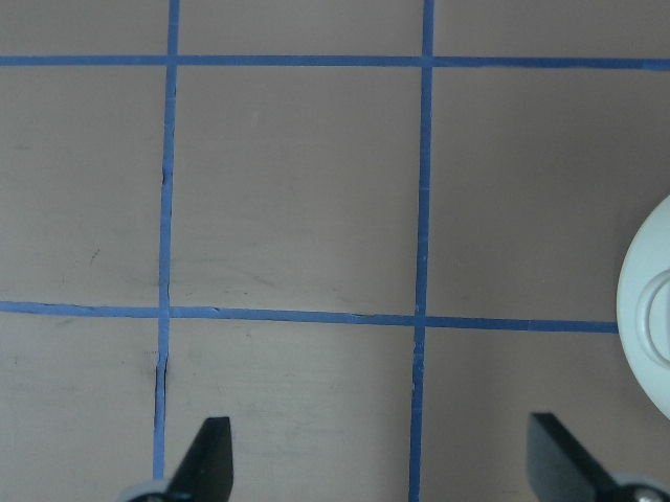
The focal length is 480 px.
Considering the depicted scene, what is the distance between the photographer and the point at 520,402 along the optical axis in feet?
1.441

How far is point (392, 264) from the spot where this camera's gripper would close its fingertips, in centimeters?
29.3

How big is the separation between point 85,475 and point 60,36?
0.427 m

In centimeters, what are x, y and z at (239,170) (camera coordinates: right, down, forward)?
(-9.5, -7.5, 45.7)

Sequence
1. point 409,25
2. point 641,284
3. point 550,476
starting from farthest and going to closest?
point 409,25, point 641,284, point 550,476

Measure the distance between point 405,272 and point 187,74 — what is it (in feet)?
0.915

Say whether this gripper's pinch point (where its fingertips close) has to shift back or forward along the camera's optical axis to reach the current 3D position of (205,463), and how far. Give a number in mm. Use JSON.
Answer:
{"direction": "back", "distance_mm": 41}

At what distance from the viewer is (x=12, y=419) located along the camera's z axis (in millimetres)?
470

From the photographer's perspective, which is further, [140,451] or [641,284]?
[140,451]

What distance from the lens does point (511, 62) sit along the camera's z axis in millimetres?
443

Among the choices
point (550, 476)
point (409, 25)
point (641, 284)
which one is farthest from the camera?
point (409, 25)

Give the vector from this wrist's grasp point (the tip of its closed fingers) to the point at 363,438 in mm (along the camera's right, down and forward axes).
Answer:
(11, 116, 288)

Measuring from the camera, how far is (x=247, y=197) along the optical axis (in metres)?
0.457

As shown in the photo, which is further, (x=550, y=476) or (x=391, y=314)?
(x=391, y=314)

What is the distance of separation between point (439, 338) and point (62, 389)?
1.194 ft

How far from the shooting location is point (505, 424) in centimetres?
44.0

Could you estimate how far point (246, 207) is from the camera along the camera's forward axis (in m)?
0.457

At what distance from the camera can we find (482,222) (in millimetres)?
443

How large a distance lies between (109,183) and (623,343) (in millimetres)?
491

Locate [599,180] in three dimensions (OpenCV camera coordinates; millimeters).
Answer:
(234, -63, 436)

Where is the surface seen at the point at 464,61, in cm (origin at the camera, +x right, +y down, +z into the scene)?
(11.5, -17.4, 44.5)

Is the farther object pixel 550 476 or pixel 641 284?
pixel 641 284

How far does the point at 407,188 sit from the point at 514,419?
0.761 feet

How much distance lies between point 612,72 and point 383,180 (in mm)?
228

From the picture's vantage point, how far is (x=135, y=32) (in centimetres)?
46.5

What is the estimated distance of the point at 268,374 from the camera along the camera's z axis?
454mm

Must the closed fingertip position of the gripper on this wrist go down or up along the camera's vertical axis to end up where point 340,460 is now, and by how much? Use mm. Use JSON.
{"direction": "down", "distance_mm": 137}
